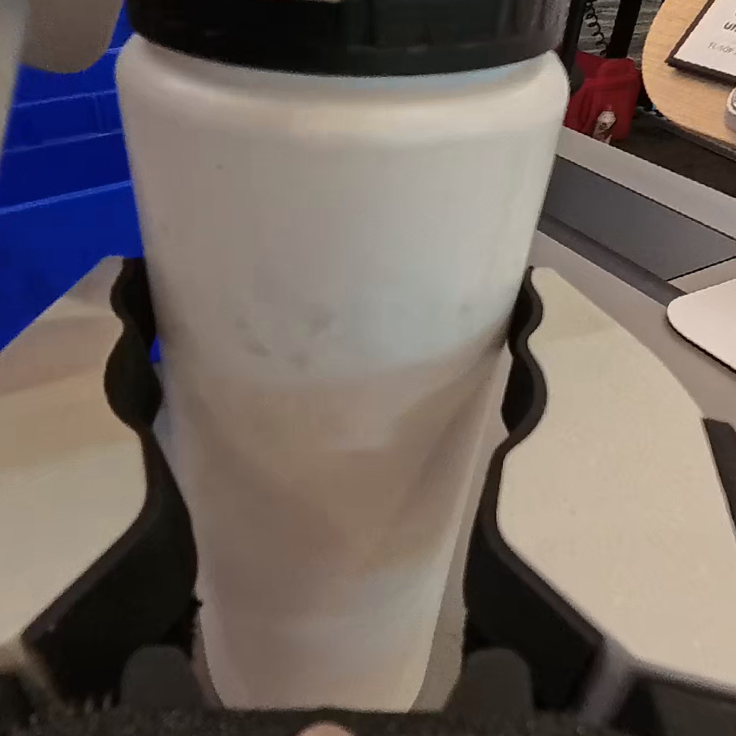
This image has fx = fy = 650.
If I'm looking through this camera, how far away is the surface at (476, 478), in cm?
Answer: 27.9
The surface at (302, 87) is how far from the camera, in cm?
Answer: 7.6
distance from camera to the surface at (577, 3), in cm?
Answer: 94.8
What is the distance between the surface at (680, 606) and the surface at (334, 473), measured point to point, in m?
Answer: 0.060
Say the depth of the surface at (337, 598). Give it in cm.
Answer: 13.6
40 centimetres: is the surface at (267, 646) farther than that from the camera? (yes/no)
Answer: no
